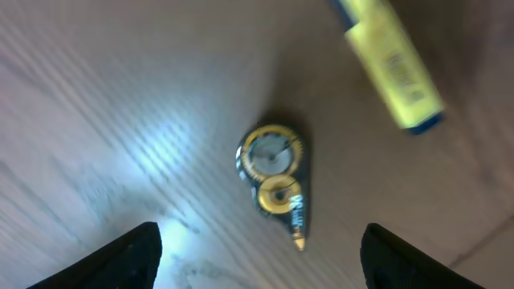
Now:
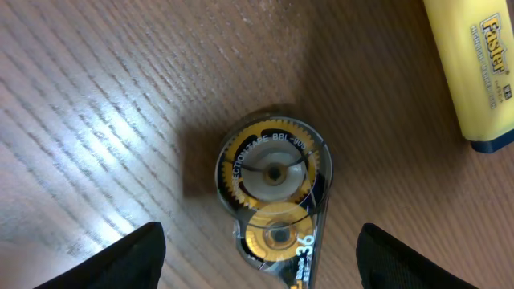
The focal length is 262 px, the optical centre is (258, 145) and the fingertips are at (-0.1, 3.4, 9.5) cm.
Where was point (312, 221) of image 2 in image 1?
[299, 184]
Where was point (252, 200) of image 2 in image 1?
[261, 175]
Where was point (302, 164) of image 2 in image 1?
[288, 151]
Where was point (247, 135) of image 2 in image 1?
[254, 136]
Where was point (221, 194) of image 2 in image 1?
[243, 173]
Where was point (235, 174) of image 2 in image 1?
[249, 159]
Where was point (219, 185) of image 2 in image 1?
[240, 166]
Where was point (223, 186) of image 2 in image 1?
[244, 168]
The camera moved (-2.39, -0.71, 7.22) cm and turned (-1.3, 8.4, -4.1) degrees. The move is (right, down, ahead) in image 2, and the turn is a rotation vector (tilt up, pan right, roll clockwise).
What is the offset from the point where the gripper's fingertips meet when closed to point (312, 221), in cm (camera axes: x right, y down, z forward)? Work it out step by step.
Match in image 1: (299, 184)
Lens distortion: small
Corrected for the turn = (299, 184) rotated by (1.3, -8.4, 4.1) degrees = (258, 179)
Shift in x = 258 - 312 = -54 px
Pixels from centre = 258 - 258 = 0 px
Depth = (focal length * move right - pixels from centre * move ahead) / shift = (262 * (-2.39) - 0 * 7.22) / (-54) = (-626.18 - 0) / (-54) = -626.18 / (-54) = 11.6 cm
Right of the camera = (x - centre x) * depth / focal length = (312 - 258) * 11.6 / 262 = 2.4 cm
Down from the camera = (y - centre y) * depth / focal length = (221 - 145) * 11.6 / 262 = 3.4 cm
From the fingertips = (right, down, depth) - fingertips = (2.4, 3.4, 11.6) - (-0.1, 3.4, 9.5) = (2.5, 0.0, 2.1) cm
If I closed now, would that point be between the fingertips? no
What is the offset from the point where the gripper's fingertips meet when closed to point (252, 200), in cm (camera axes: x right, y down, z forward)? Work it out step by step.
Match in image 1: (261, 175)
Lens distortion: small
Corrected for the turn = (261, 175) rotated by (1.3, -8.4, 4.1) degrees = (220, 168)
Shift in x = 220 - 252 = -32 px
Pixels from centre = 220 - 258 = -38 px
Depth = (focal length * move right - pixels from centre * move ahead) / shift = (262 * (-2.39) - (-38) * 7.22) / (-32) = (-626.18 - (-274.36)) / (-32) = -351.82 / (-32) = 11.0 cm
Right of the camera = (x - centre x) * depth / focal length = (252 - 258) * 11.0 / 262 = -0.3 cm
Down from the camera = (y - centre y) * depth / focal length = (200 - 145) * 11.0 / 262 = 2.3 cm
From the fingertips = (right, down, depth) - fingertips = (-0.3, 2.3, 11.0) - (-0.1, 3.4, 9.5) = (-0.2, -1.1, 1.5) cm
If I closed now, would that point be between the fingertips? no
